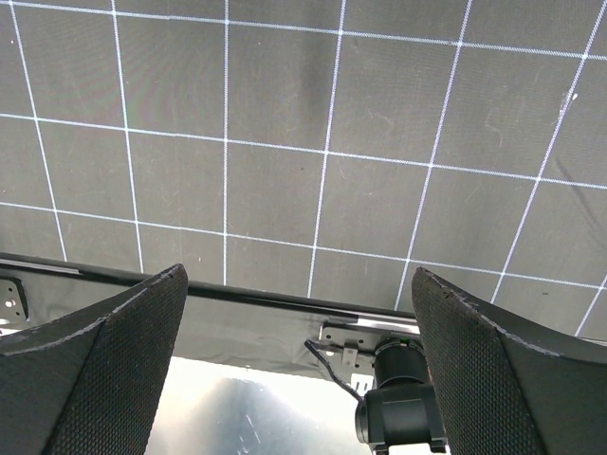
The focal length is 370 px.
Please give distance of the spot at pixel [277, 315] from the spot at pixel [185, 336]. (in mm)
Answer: about 136 mm
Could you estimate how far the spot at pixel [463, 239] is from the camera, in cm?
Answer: about 39.5 cm
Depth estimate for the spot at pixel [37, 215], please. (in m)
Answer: about 0.452 m
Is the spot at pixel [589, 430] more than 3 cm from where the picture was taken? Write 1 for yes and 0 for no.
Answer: 1
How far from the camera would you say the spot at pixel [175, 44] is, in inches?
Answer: about 13.8 in
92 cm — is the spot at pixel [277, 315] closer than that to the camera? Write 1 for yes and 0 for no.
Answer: 1
